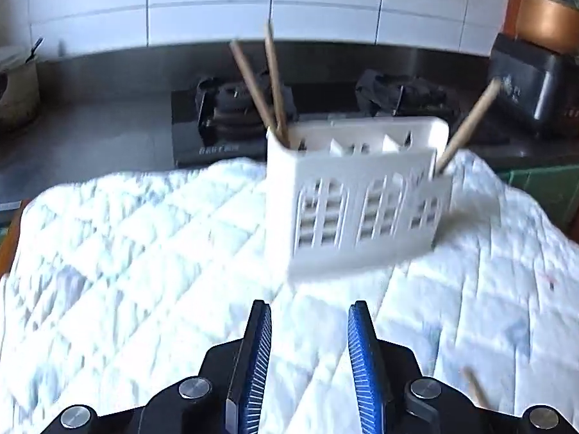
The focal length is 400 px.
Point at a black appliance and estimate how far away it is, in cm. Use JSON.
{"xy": [545, 88], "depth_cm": 84.3}
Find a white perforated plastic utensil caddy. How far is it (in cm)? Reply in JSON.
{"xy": [356, 195], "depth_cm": 34.9}
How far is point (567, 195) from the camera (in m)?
0.944
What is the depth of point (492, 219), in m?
0.515
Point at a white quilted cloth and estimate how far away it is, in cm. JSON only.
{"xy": [131, 274], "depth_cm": 37.6}
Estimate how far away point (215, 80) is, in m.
0.855
